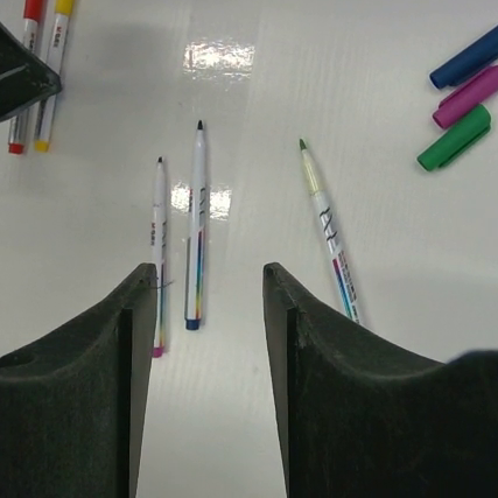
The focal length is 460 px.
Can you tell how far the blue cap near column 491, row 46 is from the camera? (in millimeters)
About 239 millimetres.

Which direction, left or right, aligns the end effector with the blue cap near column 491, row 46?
Right.

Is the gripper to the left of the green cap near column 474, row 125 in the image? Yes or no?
Yes.

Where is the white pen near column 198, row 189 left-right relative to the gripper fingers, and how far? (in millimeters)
Left by 8 millimetres.

